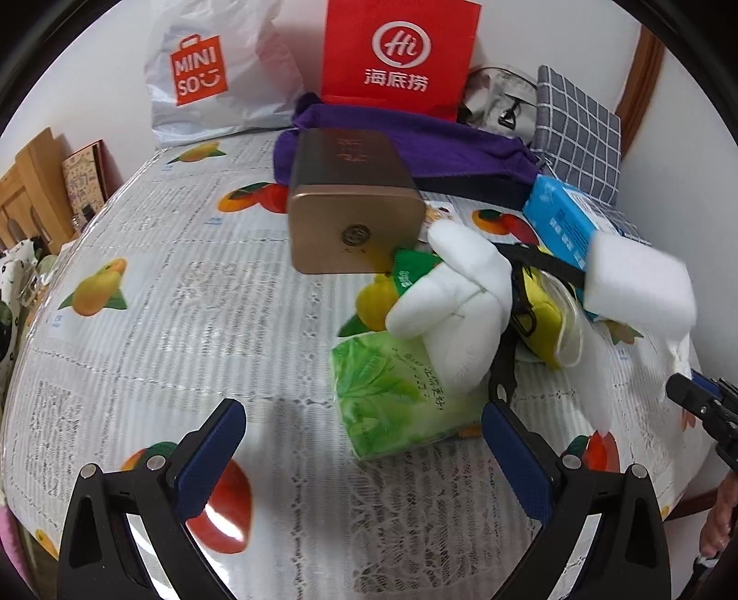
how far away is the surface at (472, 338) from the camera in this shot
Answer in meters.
Approximately 0.113m.
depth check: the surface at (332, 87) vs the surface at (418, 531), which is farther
The surface at (332, 87).
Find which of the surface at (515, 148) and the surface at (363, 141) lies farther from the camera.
The surface at (515, 148).
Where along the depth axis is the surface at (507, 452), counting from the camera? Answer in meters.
Approximately 0.083m.
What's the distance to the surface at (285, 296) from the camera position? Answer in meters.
Approximately 0.175m.
